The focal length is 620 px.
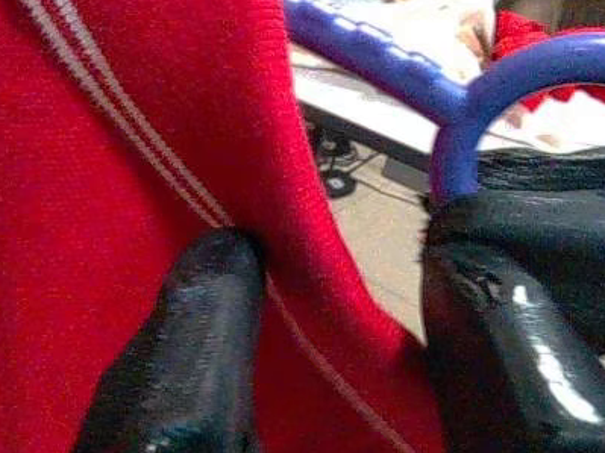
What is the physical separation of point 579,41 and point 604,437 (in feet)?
0.18

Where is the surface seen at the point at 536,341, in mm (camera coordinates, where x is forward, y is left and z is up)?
(67, -25, -12)

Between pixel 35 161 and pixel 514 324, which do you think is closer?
pixel 514 324

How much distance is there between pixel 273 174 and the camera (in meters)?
0.09

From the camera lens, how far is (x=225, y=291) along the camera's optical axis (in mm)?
78

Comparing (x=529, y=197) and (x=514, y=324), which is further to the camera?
(x=529, y=197)

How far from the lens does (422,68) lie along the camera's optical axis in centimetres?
9.0

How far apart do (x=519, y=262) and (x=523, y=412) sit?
35 millimetres

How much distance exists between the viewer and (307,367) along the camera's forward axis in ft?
0.36

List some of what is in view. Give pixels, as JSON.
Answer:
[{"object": "smooth glossy blue plastic hanger", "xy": [572, 78]}]

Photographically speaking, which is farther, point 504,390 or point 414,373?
point 414,373

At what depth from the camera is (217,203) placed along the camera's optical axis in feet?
0.32

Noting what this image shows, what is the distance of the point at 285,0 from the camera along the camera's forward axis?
0.273 ft

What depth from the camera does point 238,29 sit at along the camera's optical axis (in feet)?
0.26

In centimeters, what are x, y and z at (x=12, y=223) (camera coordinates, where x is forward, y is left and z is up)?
(10.2, 4.8, 0.1)

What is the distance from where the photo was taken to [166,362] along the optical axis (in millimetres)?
65

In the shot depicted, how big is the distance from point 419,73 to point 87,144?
5.3cm
